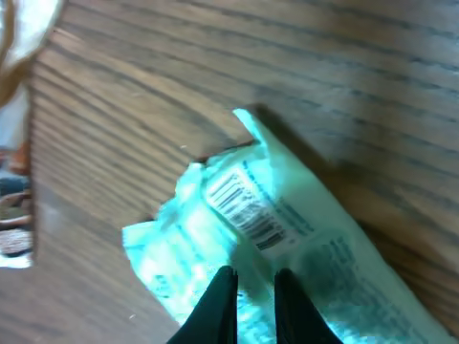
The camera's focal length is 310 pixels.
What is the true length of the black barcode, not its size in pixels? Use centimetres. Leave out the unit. 2.5
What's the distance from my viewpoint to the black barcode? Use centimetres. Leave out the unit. 9.3
